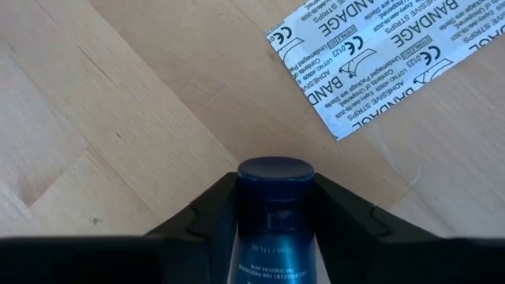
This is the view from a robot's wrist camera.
In the picture, if the white bandage strip at (371, 54) slid a little to the right, would the sideways gap between the white bandage strip at (371, 54) and the dark blue tube at (275, 207) widen?
[a] no
[b] yes
b
Which word wrongly describes where the dark blue tube at (275, 207) is relative to the white bandage strip at (371, 54), left or right?
[a] left
[b] right
b
